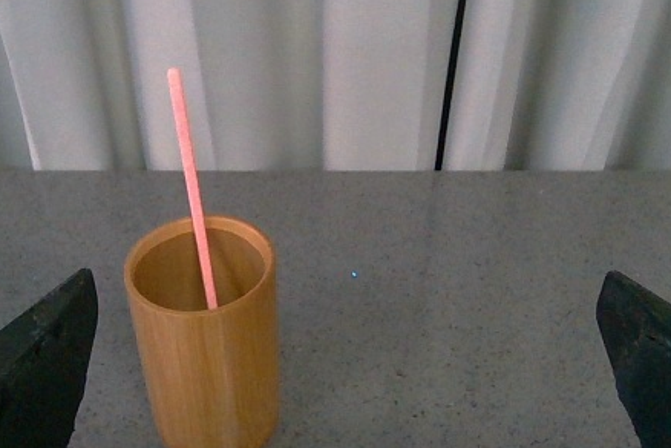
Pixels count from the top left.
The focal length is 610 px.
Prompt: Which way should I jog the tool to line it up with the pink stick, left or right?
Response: Left

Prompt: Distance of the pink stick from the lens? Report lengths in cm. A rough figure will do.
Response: Approximately 35 centimeters

